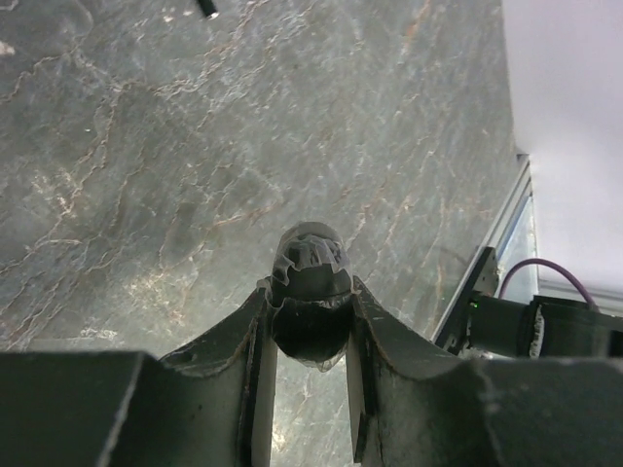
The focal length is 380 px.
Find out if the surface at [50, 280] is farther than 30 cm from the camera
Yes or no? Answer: no
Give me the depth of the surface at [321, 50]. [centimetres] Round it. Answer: It's 23 cm away.
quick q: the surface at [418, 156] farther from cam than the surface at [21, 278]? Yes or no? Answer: yes
